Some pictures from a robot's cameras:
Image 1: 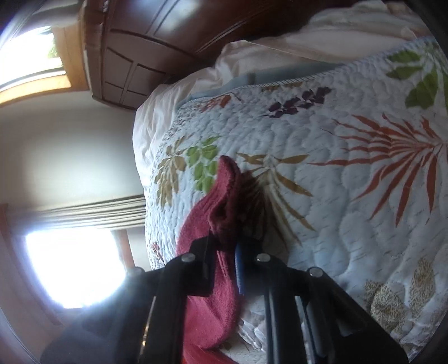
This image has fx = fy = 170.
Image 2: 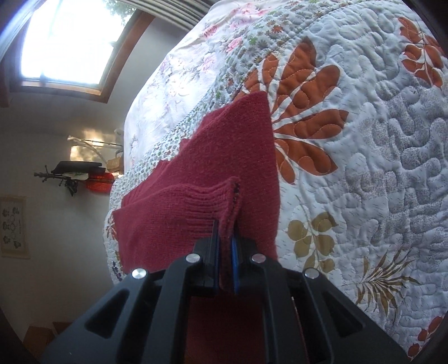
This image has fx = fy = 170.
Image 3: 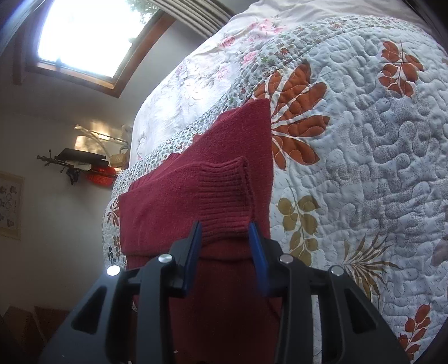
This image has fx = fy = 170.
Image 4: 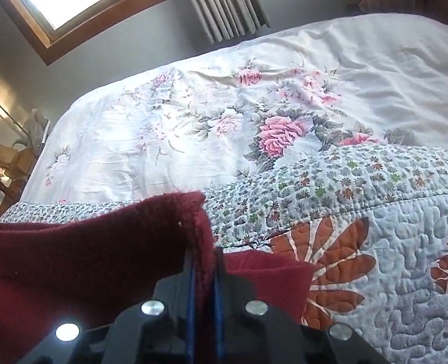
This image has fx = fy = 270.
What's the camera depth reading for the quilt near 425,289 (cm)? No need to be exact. 23 centimeters.
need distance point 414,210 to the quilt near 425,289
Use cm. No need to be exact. 9 centimeters.
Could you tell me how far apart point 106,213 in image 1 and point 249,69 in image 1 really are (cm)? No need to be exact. 187 centimeters.
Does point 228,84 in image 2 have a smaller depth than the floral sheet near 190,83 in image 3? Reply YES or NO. YES.
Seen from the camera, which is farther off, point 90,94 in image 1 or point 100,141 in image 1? Point 100,141 in image 1.
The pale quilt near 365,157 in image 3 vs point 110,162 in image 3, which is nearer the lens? The pale quilt near 365,157 in image 3.
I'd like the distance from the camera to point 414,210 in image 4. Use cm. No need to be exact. 27 centimeters.
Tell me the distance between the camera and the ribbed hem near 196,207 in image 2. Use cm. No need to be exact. 14 centimeters.
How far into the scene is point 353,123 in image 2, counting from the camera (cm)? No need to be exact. 11 centimeters.
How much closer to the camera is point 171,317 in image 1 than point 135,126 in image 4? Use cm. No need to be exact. 94 centimeters.
